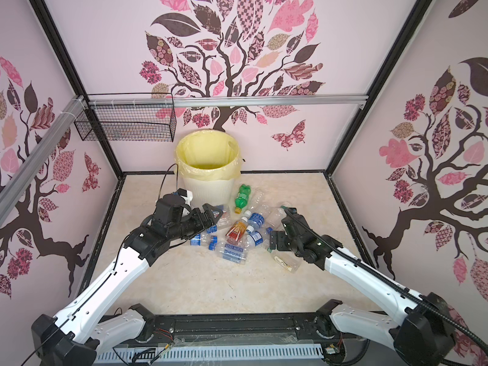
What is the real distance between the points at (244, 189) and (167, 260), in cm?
48.5
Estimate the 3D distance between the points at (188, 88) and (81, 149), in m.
0.499
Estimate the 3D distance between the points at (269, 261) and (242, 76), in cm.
75.9
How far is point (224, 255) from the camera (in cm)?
88.6
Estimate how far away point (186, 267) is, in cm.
90.0
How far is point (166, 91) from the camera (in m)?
0.926
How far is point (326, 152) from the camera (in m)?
1.222
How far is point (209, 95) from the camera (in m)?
0.948
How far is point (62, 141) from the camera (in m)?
0.818
